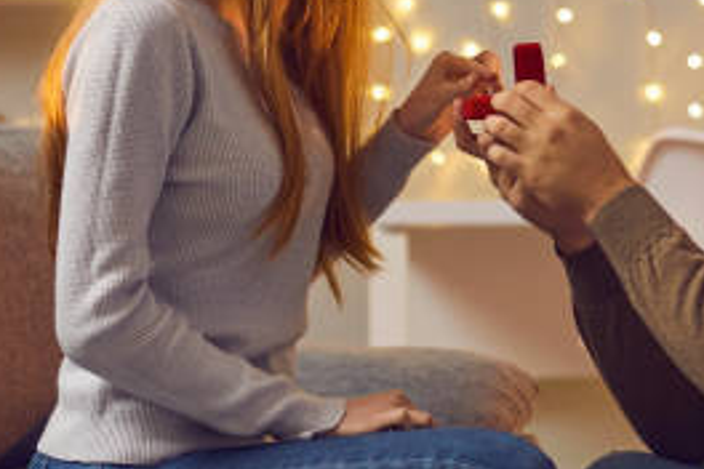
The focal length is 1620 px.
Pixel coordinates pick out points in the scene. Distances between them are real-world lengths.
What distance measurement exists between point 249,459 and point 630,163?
1.93 metres

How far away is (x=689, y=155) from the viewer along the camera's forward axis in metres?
2.64

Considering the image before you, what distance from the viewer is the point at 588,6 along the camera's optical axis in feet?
10.8

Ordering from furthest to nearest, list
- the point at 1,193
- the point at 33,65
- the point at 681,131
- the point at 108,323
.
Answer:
1. the point at 33,65
2. the point at 681,131
3. the point at 1,193
4. the point at 108,323

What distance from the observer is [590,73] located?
3299 mm

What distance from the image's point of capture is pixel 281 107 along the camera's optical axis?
5.02 feet

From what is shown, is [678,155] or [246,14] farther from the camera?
[678,155]

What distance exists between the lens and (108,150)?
4.57 feet

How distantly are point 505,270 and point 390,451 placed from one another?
157 cm

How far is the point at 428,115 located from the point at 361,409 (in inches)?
14.9

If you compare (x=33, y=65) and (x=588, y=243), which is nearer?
(x=588, y=243)

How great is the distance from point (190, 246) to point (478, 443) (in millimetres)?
312

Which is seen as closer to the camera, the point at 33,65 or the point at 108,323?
the point at 108,323

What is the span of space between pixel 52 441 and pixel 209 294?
195 mm

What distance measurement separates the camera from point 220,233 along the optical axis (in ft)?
4.87

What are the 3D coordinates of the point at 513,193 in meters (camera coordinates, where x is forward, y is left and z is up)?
(1.46, -0.15, 0.04)

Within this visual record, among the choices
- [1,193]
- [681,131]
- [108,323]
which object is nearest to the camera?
[108,323]

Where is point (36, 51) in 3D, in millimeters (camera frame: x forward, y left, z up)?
(3492, 665, 388)

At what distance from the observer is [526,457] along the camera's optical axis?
1385 mm

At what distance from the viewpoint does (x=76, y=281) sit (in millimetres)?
1390

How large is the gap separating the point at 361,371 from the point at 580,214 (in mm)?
597

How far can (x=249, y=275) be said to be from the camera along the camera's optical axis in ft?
4.96

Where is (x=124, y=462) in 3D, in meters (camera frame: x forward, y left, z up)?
(1.47, 0.20, -0.20)
